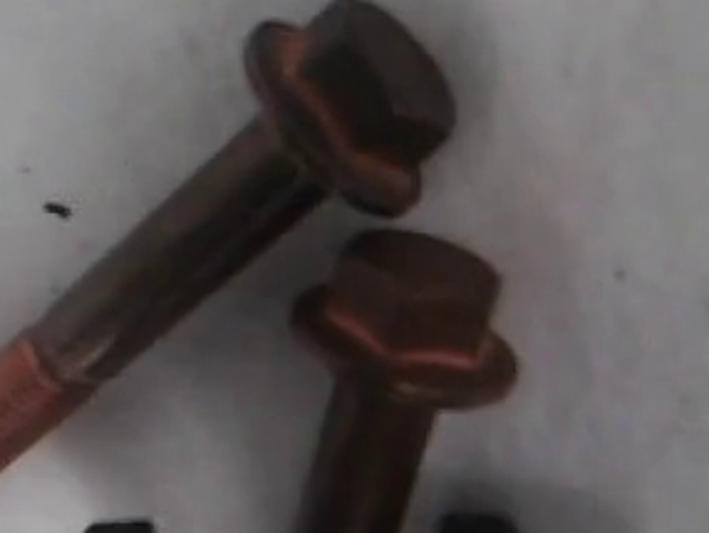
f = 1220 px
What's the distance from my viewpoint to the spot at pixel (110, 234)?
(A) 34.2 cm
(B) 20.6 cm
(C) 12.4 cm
(C) 12.4 cm
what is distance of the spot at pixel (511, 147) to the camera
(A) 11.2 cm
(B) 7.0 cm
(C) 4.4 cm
(A) 11.2 cm
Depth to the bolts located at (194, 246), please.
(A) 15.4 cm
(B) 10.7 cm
(B) 10.7 cm
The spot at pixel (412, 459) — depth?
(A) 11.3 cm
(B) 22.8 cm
(A) 11.3 cm
